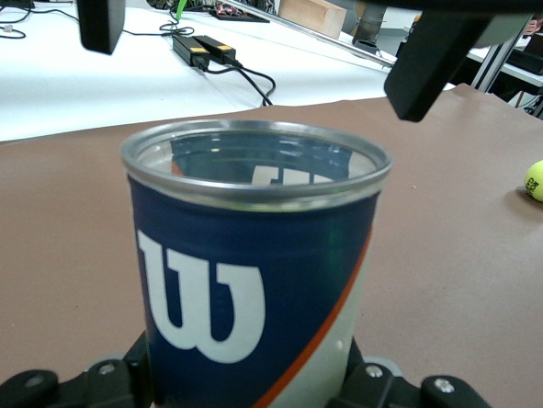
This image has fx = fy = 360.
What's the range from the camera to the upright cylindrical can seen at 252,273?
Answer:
Roughly 8.1 centimeters
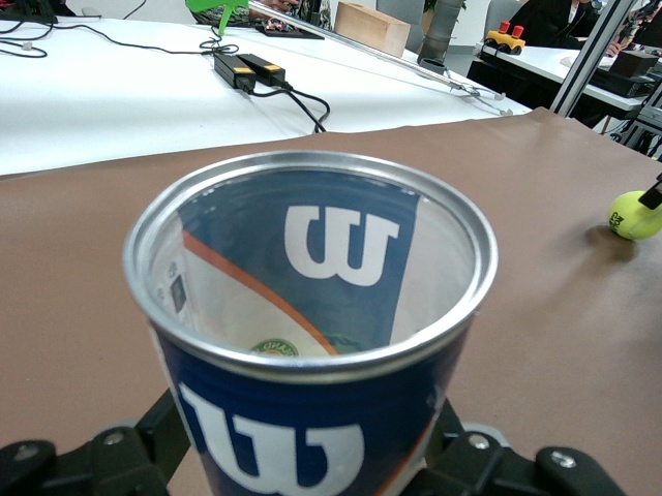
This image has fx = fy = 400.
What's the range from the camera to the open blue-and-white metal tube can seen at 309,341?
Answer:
Roughly 15.2 centimeters
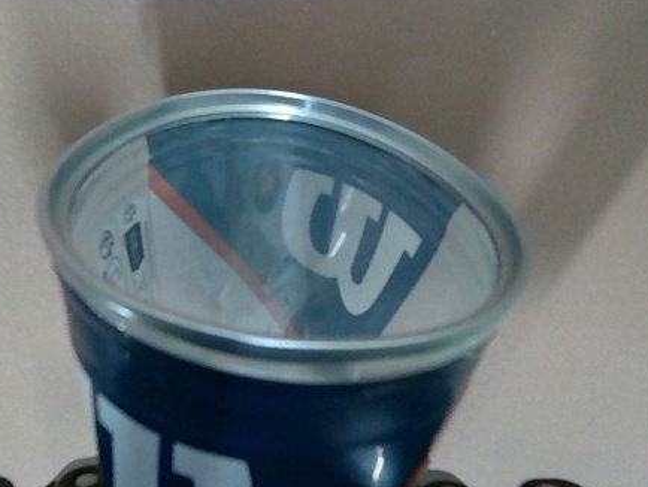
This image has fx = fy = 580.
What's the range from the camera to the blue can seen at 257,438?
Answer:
Roughly 7.4 centimeters
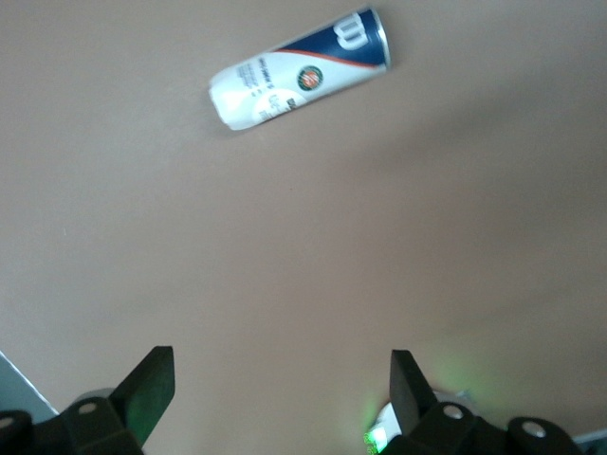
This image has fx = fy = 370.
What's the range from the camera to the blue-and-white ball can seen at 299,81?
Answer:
Roughly 42.3 centimeters
